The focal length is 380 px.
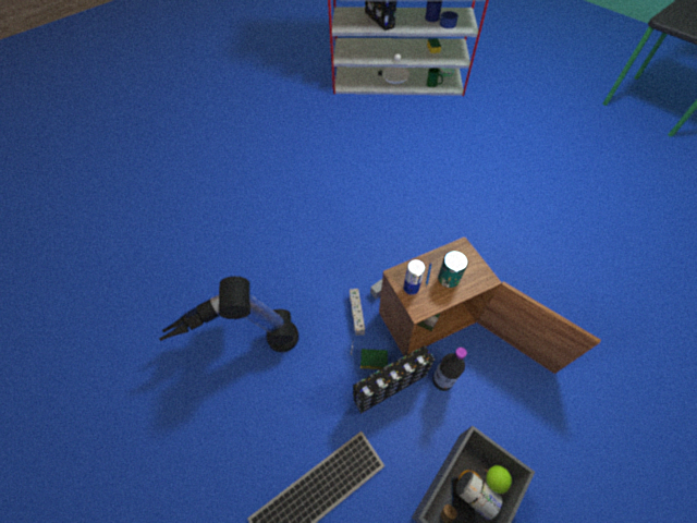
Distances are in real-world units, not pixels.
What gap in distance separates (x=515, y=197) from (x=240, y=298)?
1420 mm

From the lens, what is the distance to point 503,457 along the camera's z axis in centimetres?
115.7

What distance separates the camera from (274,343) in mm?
1419

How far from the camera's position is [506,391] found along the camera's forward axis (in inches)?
54.49

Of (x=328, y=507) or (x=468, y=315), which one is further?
(x=468, y=315)

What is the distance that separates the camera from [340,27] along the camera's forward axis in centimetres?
209.2

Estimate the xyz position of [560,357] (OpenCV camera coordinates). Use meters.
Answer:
(0.730, 0.332, 1.325)

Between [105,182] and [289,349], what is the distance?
1.383 metres

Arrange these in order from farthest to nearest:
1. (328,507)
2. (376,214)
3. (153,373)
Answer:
(376,214) → (153,373) → (328,507)

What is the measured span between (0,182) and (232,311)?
1.790 meters

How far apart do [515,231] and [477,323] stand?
0.522 m

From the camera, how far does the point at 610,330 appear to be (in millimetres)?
1501

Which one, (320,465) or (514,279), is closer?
(320,465)

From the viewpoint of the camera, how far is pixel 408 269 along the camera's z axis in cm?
114.8

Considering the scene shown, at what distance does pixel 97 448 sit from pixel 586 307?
1.890 meters

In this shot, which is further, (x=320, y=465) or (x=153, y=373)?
(x=153, y=373)

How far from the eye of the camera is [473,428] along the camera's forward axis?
1.162 meters

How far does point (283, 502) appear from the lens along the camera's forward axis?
1199 millimetres

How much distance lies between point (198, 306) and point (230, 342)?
0.237m

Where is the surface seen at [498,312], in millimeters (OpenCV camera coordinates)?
(539, 182, 1384)

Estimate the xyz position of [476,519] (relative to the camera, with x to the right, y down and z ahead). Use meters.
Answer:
(0.392, 0.789, 1.178)

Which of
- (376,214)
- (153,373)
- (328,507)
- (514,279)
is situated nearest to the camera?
(328,507)

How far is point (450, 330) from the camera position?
4.942 ft
